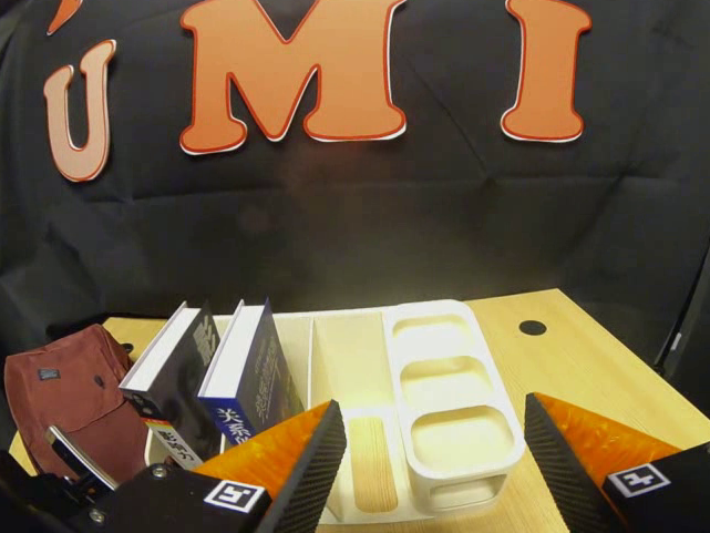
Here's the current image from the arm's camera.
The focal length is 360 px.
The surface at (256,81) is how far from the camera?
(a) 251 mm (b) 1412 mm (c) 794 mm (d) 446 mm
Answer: d
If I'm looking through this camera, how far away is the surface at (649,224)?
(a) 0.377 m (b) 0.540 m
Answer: b
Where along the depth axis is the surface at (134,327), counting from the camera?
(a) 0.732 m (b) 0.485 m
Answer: a
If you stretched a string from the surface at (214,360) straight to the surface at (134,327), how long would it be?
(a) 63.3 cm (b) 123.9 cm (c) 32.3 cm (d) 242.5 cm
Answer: a
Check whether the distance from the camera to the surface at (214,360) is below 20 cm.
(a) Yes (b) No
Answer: b
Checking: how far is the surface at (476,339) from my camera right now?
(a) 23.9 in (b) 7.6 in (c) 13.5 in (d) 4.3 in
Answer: c
